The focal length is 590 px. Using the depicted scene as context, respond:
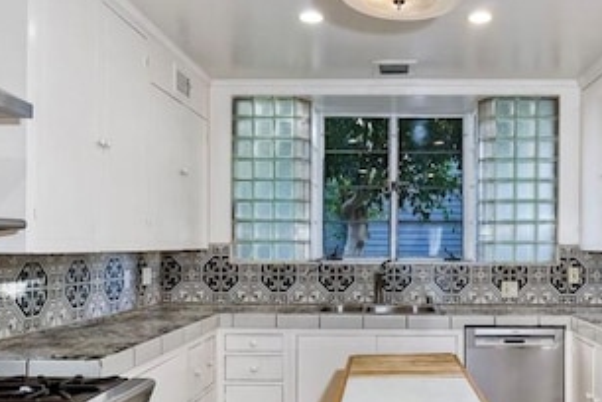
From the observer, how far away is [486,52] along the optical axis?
334 cm

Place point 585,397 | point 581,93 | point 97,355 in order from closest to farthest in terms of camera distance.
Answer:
point 97,355 < point 585,397 < point 581,93

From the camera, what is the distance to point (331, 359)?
355cm

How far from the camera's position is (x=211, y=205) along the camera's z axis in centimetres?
425

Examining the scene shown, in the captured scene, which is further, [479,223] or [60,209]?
[479,223]

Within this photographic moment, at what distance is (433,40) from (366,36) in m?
0.36

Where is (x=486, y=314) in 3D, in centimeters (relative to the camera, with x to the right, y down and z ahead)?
(115, 70, 344)

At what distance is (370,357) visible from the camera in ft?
8.28

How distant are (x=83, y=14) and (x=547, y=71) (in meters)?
2.70

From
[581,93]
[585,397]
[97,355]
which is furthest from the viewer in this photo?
[581,93]

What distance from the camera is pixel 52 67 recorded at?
2359 mm

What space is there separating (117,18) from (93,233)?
3.25ft

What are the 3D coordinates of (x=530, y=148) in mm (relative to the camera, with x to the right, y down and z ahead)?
(1602, -359, 3946)

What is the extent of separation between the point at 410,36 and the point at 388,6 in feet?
4.30

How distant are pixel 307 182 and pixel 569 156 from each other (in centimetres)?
183

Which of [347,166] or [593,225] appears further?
[347,166]

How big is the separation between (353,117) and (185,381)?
2280 mm

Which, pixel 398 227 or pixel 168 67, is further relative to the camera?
pixel 398 227

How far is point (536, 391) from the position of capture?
11.0ft

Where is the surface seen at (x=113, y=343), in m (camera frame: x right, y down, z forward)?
(-0.76, 0.60, 2.54)

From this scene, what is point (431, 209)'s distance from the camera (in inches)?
168

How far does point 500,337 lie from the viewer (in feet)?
11.1

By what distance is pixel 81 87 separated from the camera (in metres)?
2.57
